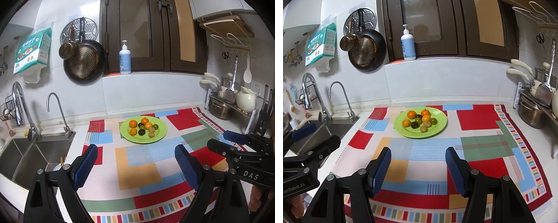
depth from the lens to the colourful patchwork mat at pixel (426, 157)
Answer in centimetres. 32.7
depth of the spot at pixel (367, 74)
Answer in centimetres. 54.8
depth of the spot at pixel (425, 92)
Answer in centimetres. 57.3
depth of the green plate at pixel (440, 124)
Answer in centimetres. 44.5
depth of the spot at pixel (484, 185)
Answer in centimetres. 5.4
